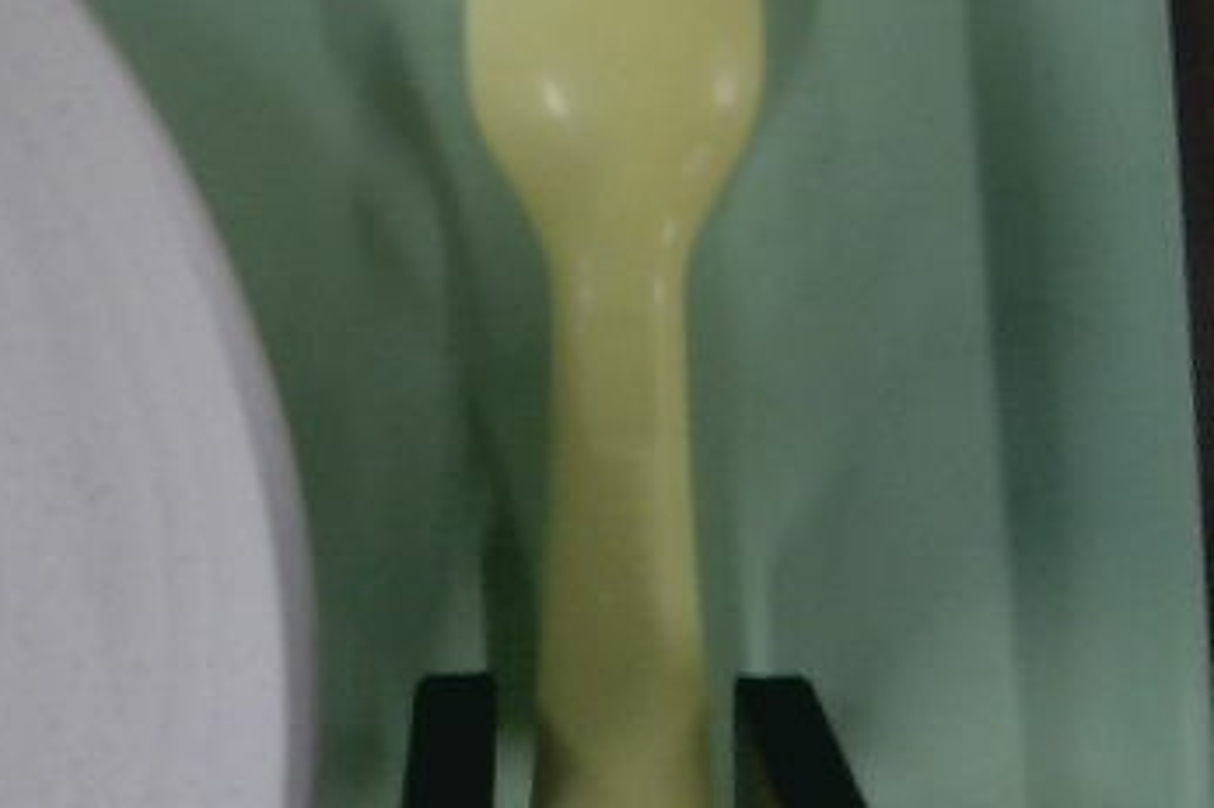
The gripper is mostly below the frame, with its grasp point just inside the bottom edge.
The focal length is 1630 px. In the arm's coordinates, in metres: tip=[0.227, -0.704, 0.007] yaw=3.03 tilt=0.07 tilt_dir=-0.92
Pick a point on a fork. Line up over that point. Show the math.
Fork: at (613, 36)
Where the gripper would land: (614, 782)
Gap right in the picture ≈ 0.001 m
Gap up in the picture ≈ 0.073 m
Picture right, in the arm's axes = (cos(yaw), sin(yaw)) = (cos(3.03), sin(3.03)) = (-0.994, 0.111)
Picture up, in the arm's axes = (-sin(yaw), cos(yaw)) = (-0.111, -0.994)
Move = gap right × picture right + gap up × picture up = 0.001 × (-0.994, 0.111) + 0.073 × (-0.111, -0.994) = (-0.009, -0.072) m
New position = tip + move = (0.227, -0.704) + (-0.009, -0.072) = (0.218, -0.776) m
Length of the move = √((-0.009)² + (-0.072)²) = 0.073 m
Lined up to begin with (within 0.02 m)? 0.073 ≥ 0.02, so no
